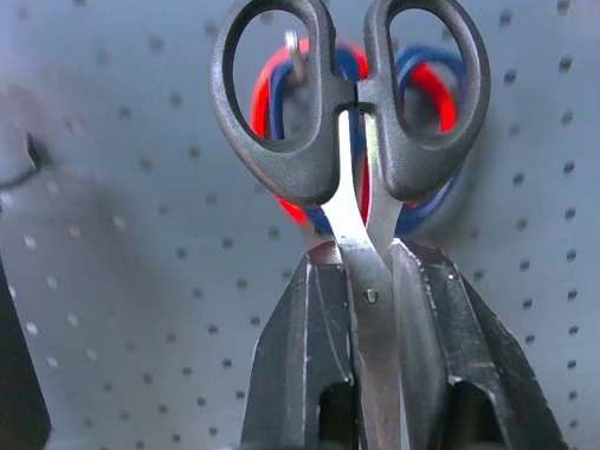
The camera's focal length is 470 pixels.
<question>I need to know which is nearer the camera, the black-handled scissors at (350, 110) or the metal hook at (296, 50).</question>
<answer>Looks like the black-handled scissors.</answer>
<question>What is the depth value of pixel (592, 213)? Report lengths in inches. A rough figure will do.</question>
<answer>Close to 9 in.</answer>
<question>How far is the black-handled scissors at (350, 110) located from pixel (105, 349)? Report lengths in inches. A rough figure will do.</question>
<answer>About 9 in.</answer>
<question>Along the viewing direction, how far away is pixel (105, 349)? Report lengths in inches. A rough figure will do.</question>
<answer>The camera is 11 in from pixel (105, 349).</answer>
